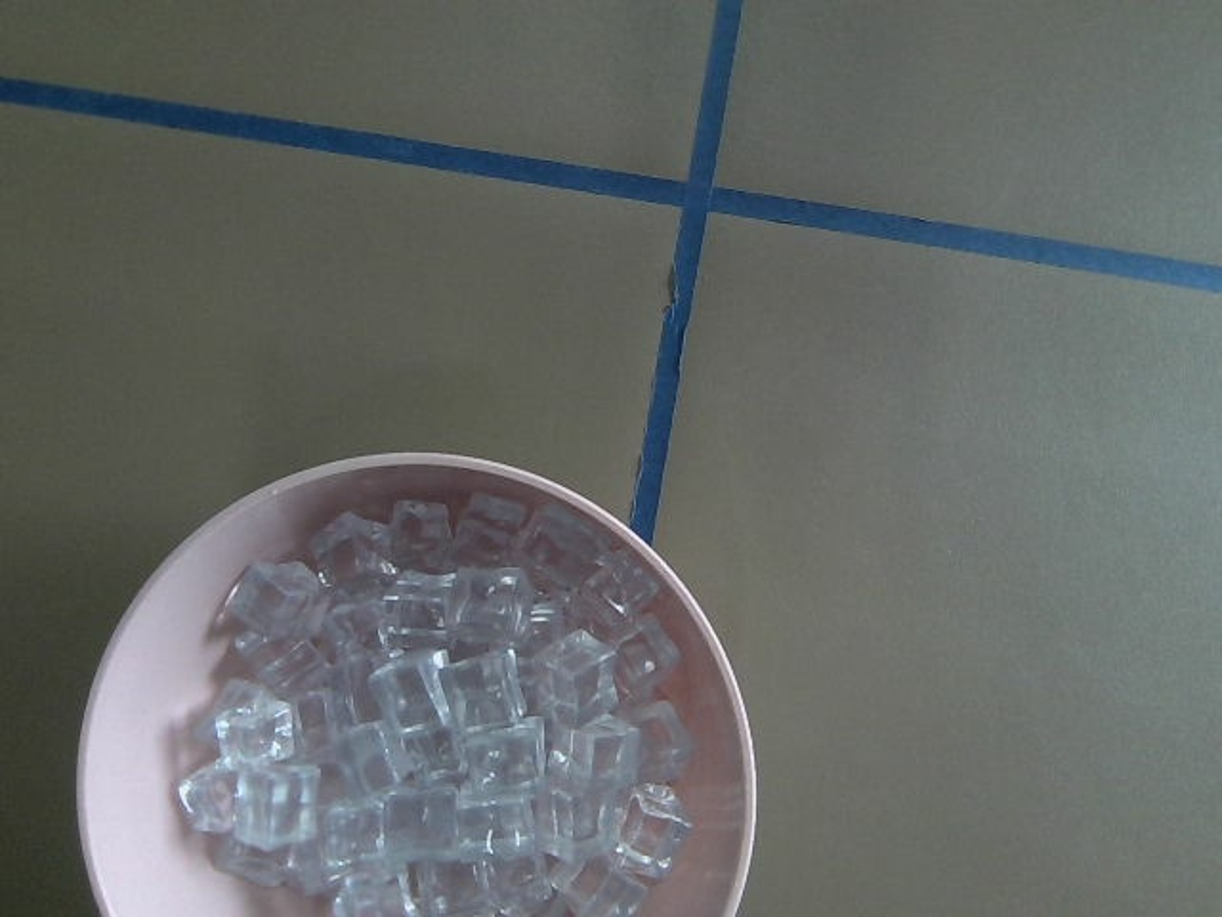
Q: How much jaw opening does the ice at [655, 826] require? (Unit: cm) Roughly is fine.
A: 2 cm
